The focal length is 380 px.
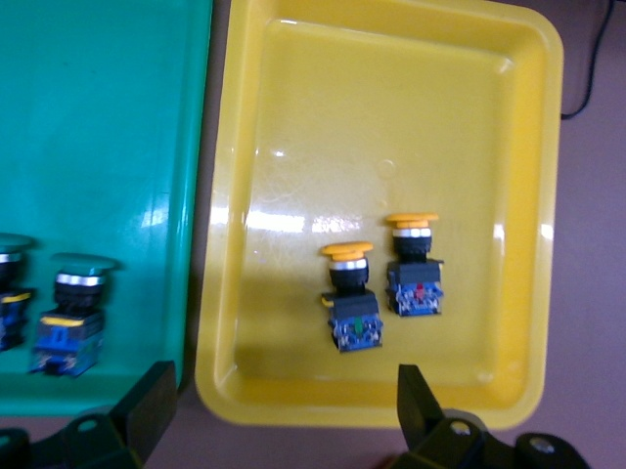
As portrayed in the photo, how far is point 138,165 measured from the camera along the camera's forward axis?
0.931ft

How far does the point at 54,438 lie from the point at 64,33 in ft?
0.967

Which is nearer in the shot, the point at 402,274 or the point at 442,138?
the point at 402,274

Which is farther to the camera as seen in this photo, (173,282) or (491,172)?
(491,172)

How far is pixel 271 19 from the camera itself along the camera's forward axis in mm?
299

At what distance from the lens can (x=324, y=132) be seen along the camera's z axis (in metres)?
0.304

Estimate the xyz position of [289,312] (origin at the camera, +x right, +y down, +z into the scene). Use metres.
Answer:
(-0.021, 0.059, 0.296)

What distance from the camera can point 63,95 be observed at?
278mm

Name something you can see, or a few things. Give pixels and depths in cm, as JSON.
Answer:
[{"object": "tray", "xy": [391, 127], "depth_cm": 31.1}]

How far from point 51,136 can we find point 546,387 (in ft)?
1.466

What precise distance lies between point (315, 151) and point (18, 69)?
22.5 centimetres

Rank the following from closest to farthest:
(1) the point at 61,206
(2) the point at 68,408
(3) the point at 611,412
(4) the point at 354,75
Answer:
(2) the point at 68,408, (1) the point at 61,206, (4) the point at 354,75, (3) the point at 611,412

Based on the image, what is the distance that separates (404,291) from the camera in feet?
0.926

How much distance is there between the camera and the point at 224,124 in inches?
10.47

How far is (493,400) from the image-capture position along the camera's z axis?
302 mm

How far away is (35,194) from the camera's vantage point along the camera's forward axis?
274mm

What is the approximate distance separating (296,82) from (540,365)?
0.971ft

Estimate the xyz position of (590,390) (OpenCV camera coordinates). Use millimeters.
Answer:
(242, 136, 330)
